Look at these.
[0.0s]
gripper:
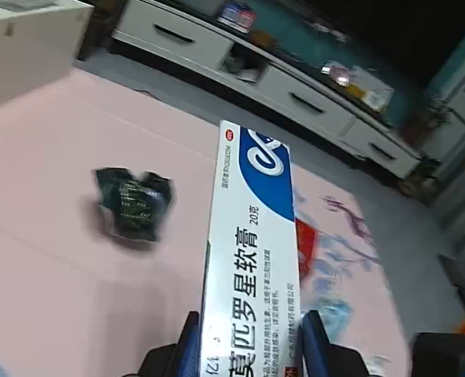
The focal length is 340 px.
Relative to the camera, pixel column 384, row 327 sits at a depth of thirty-eight centimetres.
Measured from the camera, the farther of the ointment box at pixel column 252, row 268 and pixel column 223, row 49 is pixel column 223, row 49.
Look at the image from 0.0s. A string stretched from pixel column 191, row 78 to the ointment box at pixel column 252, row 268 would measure one hundred eighty-five centimetres.
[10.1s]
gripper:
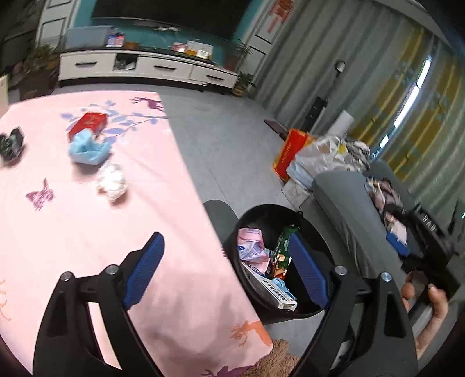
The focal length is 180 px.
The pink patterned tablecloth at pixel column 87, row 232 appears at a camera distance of seventeen centimetres.
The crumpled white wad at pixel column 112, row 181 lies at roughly nineteen centimetres from the camera.
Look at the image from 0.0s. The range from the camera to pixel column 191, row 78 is one hundred eighty-four centimetres.
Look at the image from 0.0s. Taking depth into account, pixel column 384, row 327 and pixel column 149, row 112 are forty-five centimetres apart.
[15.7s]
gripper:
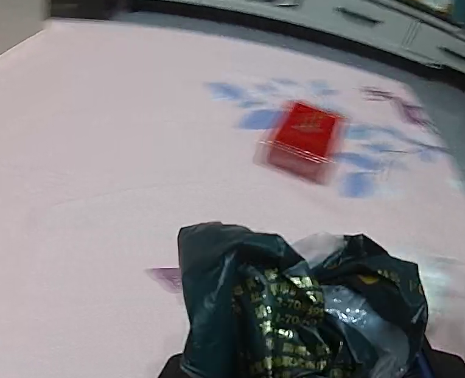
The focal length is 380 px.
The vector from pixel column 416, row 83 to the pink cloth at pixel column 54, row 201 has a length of one hundred ninety-two centimetres.
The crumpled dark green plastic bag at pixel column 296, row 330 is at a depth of nine centimetres.
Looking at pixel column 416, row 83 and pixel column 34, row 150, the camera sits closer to pixel column 34, row 150.
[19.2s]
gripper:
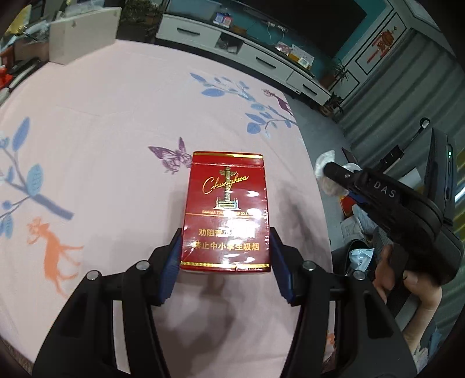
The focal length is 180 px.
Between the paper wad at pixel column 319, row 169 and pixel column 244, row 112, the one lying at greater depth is pixel column 244, row 112.
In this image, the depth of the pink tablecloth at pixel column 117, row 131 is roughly nineteen centimetres.
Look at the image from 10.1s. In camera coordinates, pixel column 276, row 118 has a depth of two hundred twenty-five centimetres.
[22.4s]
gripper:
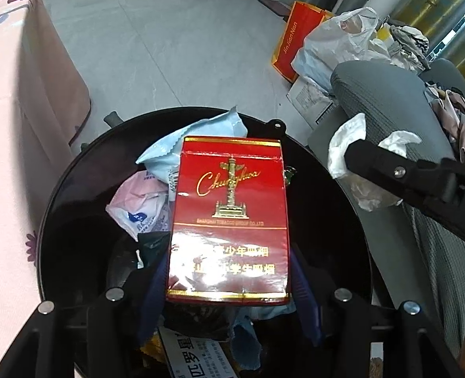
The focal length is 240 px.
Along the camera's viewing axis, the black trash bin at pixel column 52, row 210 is ten centimetres out.
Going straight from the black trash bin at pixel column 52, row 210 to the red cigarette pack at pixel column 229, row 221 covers nine centimetres.
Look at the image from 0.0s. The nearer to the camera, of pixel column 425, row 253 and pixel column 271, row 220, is pixel column 271, row 220.
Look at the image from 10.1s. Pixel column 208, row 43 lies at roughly one hundred sixty centimetres from the camera.
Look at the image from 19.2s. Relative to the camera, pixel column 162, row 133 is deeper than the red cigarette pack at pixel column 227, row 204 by eleven centimetres.
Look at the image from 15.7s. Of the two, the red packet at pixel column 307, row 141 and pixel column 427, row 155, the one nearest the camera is the red packet at pixel column 307, row 141.
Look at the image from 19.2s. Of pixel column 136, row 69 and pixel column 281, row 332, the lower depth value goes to pixel column 281, row 332.
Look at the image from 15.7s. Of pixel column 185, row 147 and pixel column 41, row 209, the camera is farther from pixel column 185, row 147.
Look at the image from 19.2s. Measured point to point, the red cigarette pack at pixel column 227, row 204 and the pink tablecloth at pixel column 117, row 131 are eighteen centimetres apart.
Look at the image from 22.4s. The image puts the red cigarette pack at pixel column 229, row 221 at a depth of eleven centimetres.
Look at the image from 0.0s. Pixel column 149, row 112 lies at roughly fifty centimetres from the camera.
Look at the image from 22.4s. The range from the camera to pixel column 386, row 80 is forty-seven centimetres.
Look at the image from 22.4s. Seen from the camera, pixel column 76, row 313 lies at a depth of seven centimetres.
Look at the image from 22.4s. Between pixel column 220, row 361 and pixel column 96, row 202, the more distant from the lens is pixel column 96, row 202.
